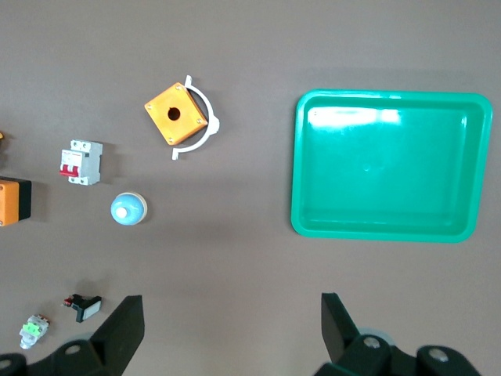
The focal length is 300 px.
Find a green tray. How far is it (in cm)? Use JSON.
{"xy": [390, 162], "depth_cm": 55.1}
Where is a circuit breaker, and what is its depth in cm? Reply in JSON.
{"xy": [81, 160], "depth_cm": 52.6}
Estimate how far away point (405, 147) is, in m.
0.55
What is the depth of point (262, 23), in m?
0.53
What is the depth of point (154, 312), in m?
0.63
